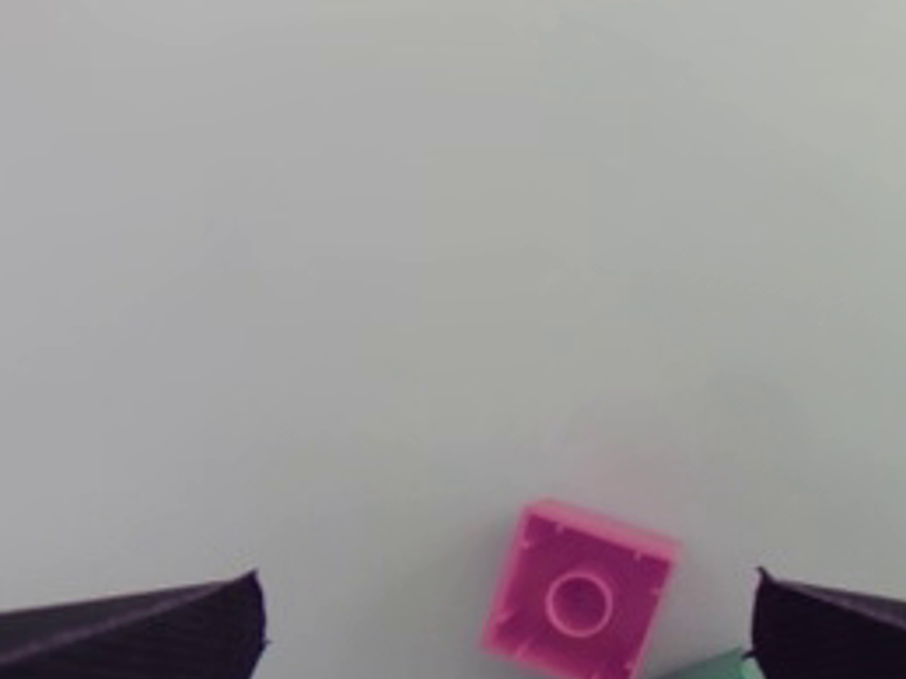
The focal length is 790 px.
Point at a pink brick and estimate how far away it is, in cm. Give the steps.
Location: (589, 561)
Endpoints: (506, 573), (651, 623)
Apparent size = √((651 - 506)² + (623 - 573)²) = 153 px
Physical size ≈ 3.1 cm
Depth = focal length · physical size / apparent size = 790 · 3.1 / 153 = 16.0 cm
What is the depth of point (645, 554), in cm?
14.9
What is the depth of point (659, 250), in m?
0.17
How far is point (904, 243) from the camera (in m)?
0.15
